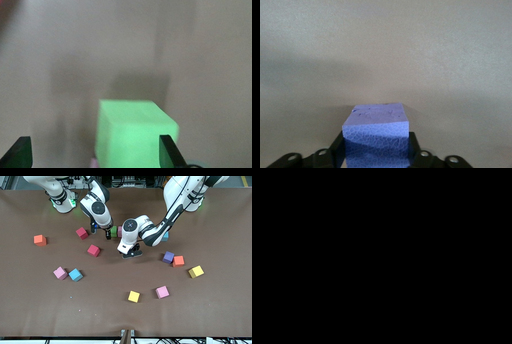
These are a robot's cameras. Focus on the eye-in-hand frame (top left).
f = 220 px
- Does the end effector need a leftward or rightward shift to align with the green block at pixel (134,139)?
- The green block at pixel (134,139)? right.
